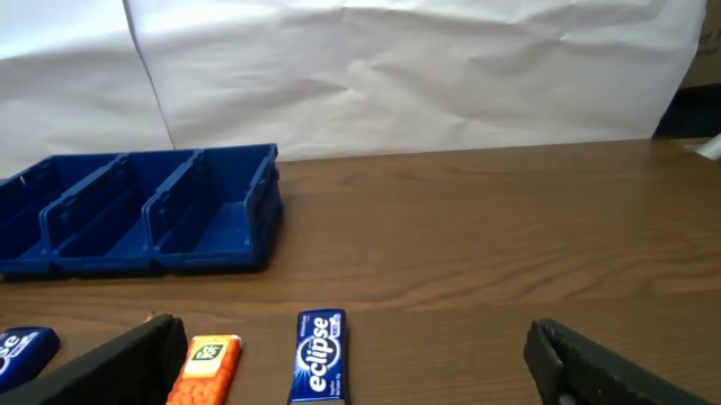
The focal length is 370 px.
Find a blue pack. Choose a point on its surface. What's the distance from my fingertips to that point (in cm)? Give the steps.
Where the fingertips would meet: pixel (359, 319), depth ≈ 9.9 cm
Blue pack: pixel (321, 350), depth ≈ 26.1 cm
Forward = object depth − fingertip depth = 26.1 − 9.9 = 16.2 cm
Right of the fingertips ≈ -2.6 cm
Down from the fingertips ≈ 7.2 cm
Total distance = √(forward² + right² + down²) = √(16.2² + (-2.6)² + 7.2²) = 17.9 cm
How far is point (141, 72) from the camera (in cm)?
53.5
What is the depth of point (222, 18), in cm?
50.1
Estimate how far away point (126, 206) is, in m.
0.454
